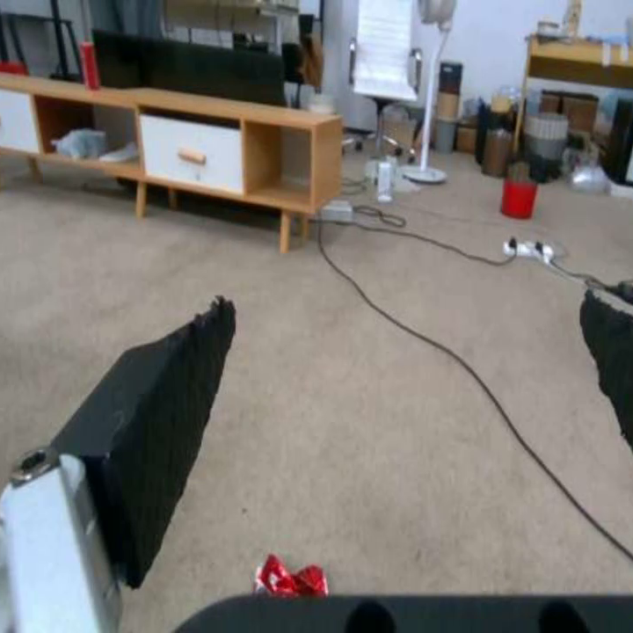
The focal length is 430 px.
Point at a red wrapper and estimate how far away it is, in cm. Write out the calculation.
Location: (292, 579)
Endpoints: (257, 570), (328, 588)
Size in pixels = √((328 - 257)² + (588 - 570)²) = 73 px
True size ≈ 10.4 cm
Depth = focal length × true size / size in pixels = 430 × 10.4 / 73 = 61.3 cm
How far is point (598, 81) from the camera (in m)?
3.369
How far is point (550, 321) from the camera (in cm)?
144.3
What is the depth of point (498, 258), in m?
1.866
